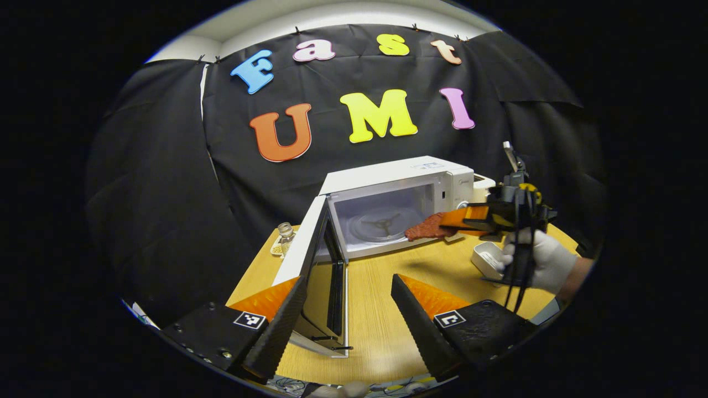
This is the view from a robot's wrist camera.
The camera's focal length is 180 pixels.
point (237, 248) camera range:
76.6 cm
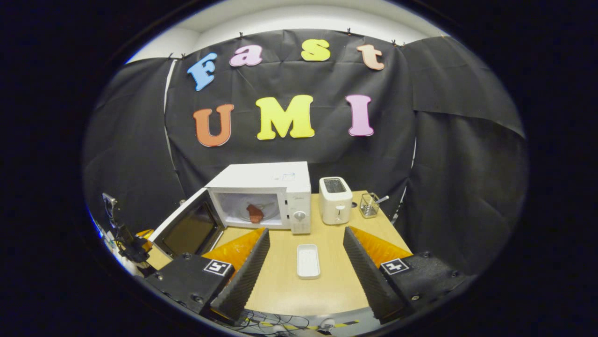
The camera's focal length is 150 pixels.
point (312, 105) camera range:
85.6 cm
